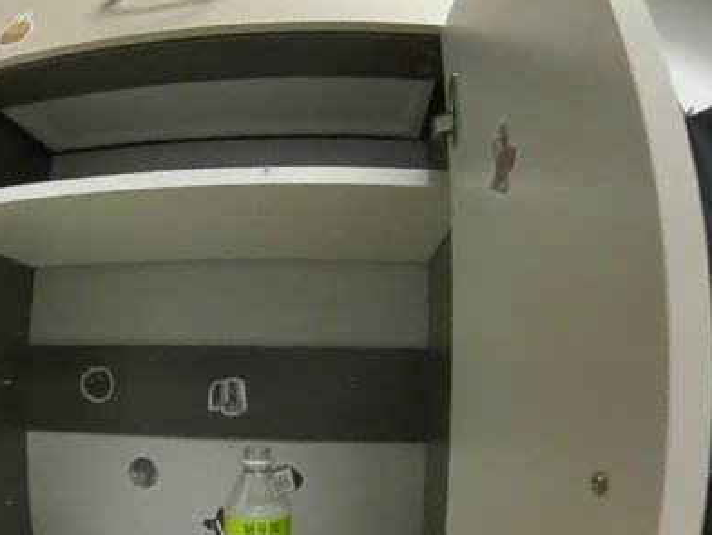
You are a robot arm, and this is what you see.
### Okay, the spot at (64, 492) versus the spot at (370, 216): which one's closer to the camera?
The spot at (370, 216)

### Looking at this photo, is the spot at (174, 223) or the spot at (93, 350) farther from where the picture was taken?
The spot at (93, 350)

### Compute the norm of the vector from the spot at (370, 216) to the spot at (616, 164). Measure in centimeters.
35.8 cm

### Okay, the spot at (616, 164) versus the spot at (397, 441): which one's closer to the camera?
The spot at (616, 164)

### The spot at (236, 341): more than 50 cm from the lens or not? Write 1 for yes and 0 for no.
1

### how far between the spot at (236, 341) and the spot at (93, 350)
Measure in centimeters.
18.5 cm

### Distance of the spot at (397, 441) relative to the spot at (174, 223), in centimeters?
37.9 cm

